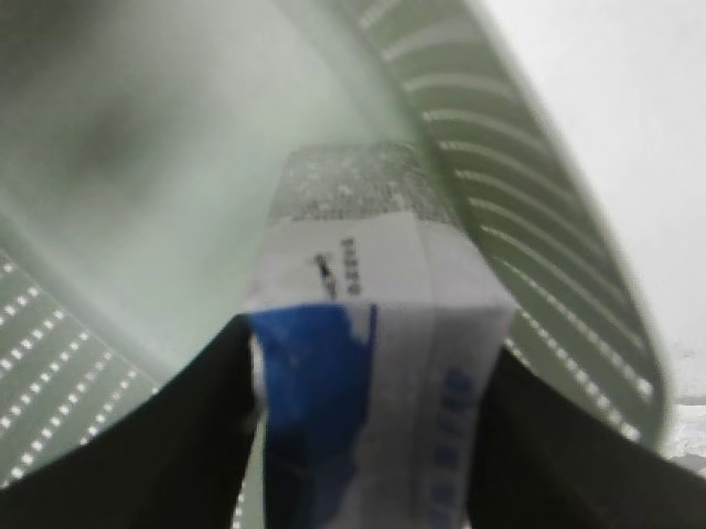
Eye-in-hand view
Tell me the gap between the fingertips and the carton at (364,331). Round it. 0.04 m
